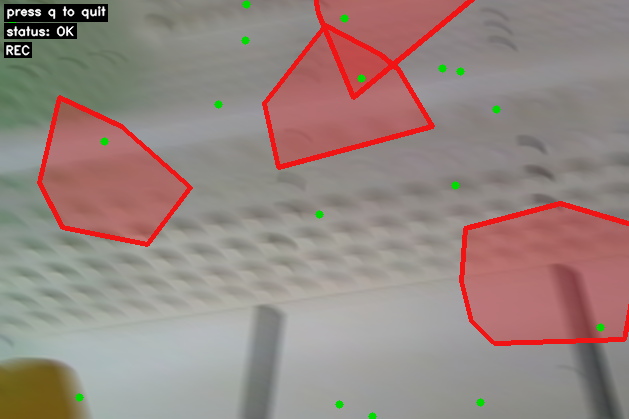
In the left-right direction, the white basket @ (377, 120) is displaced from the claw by 1.0 cm to the left.
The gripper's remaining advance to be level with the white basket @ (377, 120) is 7.6 cm.
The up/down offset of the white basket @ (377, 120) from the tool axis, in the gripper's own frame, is 0.2 cm up.
